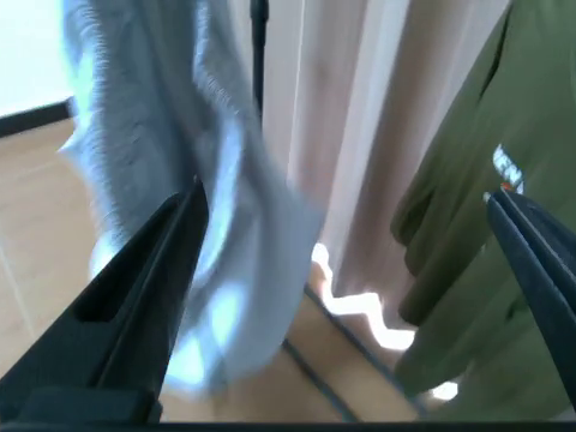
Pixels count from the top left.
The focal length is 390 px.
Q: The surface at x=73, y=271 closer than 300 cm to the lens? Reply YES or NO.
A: YES
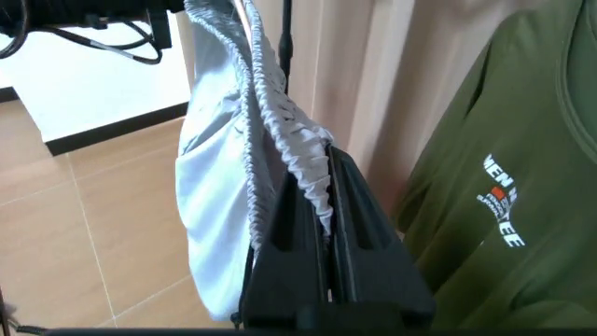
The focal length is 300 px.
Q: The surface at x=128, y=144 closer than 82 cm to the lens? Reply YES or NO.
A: NO
